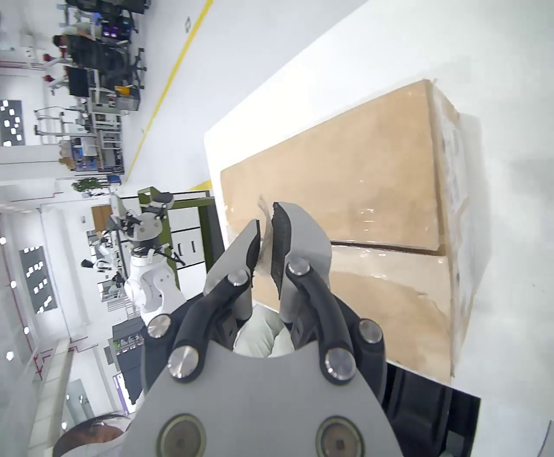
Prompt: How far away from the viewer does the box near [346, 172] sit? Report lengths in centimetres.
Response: 18.5cm

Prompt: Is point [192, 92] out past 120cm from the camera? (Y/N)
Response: Y

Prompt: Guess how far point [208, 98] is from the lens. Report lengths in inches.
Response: 73.7in

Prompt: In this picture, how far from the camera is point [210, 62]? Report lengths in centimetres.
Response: 175.3cm

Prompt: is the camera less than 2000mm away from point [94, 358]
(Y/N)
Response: N

